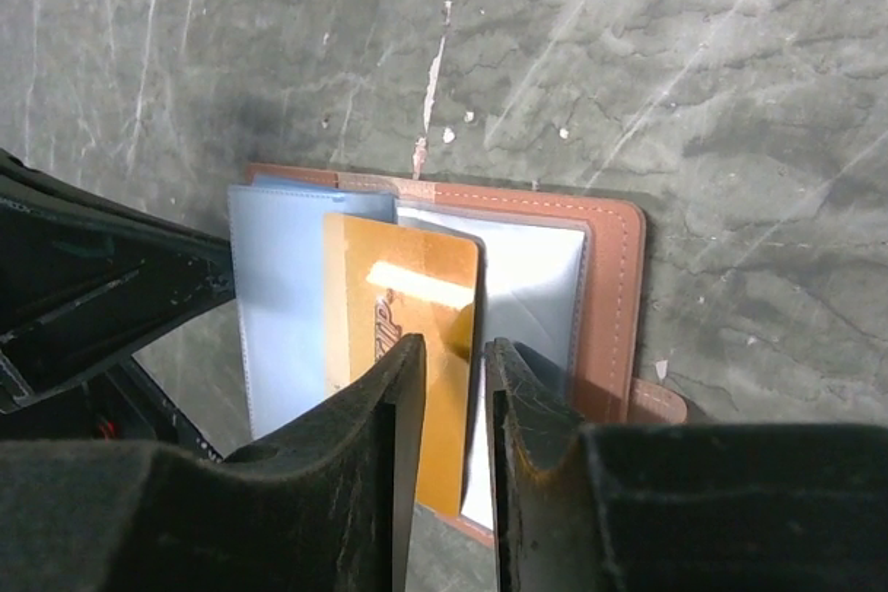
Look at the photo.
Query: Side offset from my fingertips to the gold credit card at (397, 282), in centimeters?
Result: 2.0 cm to the left.
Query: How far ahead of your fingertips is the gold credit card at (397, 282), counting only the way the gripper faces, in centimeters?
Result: 2.1 cm.
